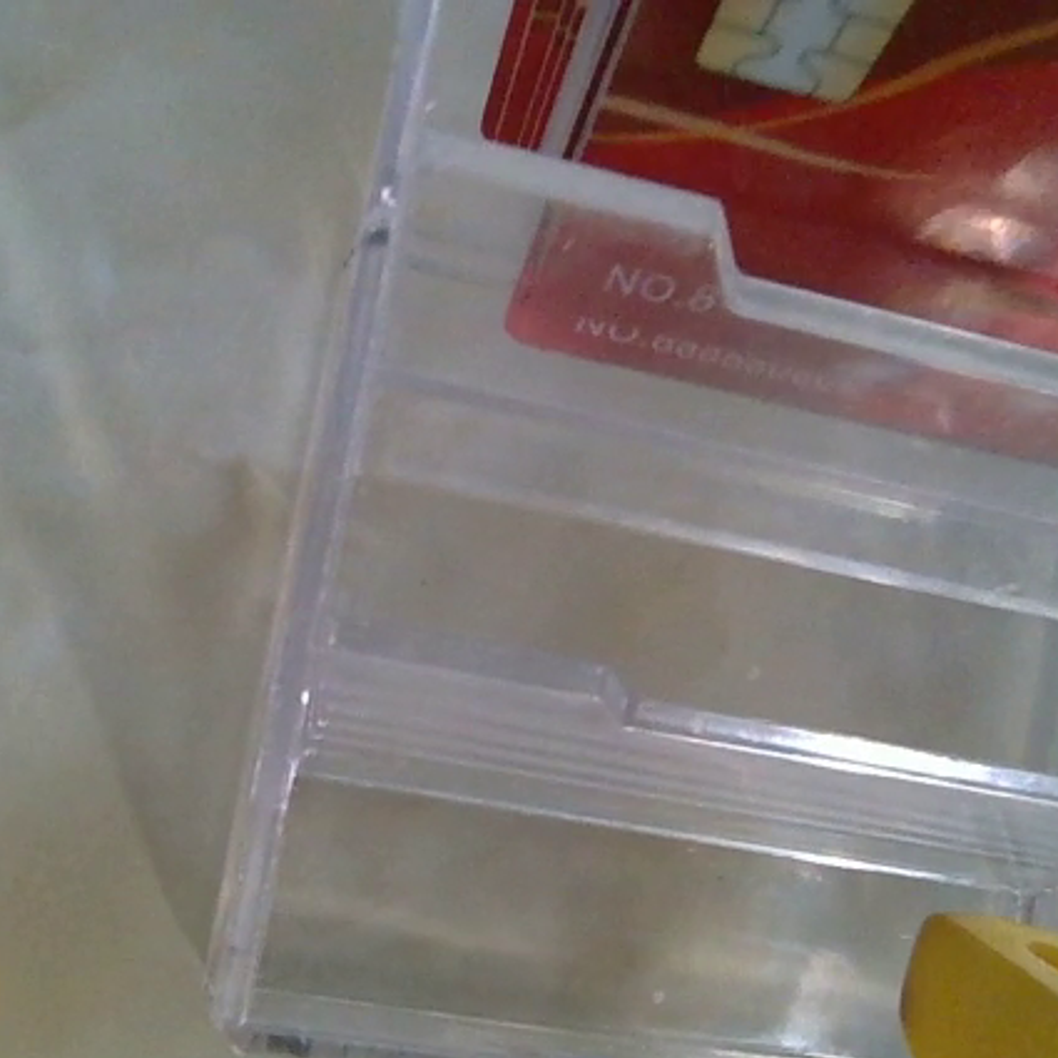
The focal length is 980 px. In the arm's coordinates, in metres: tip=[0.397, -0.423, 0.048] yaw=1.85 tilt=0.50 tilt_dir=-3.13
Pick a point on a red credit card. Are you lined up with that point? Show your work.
Red credit card: pixel (1019, 173)
Where the gripper would land: (411, 886)
Error right in the picture ≈ 0.035 m
Error up in the picture ≈ 0.064 m
Picture right, in the arm's axes = (cos(yaw), sin(yaw)) = (cos(1.85), sin(1.85)) = (-0.276, 0.961)
Picture up, in the arm's axes = (-sin(yaw), cos(yaw)) = (-0.961, -0.276)
Move = error right × picture right + error up × picture up = 0.035 × (-0.276, 0.961) + 0.064 × (-0.961, -0.276) = (-0.071, 0.016) m
Goal = tip + move = (0.397, -0.423) + (-0.071, 0.016) = (0.326, -0.407) m
Length of the move = √((-0.071)² + 0.016²) = 0.073 m
Lined up (within 0.02 m)? 0.073 ≥ 0.02, so no
